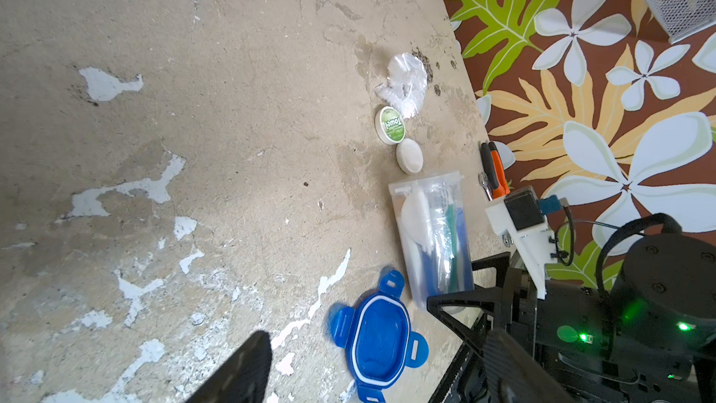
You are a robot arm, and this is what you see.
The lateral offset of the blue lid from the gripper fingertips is 1.0 centimeters to the left.
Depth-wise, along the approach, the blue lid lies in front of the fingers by 13.1 centimeters.
